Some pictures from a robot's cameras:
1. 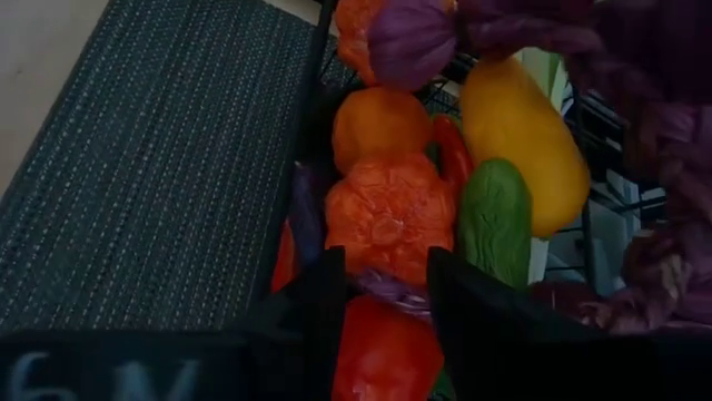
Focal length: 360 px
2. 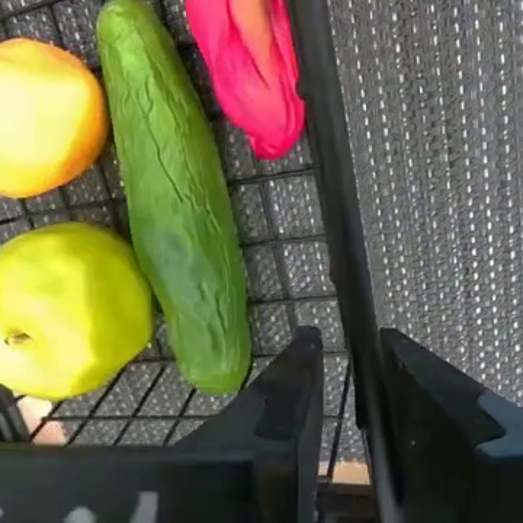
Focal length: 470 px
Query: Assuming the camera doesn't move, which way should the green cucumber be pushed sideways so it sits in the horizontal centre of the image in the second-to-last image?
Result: left
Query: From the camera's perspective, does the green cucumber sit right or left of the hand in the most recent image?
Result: left
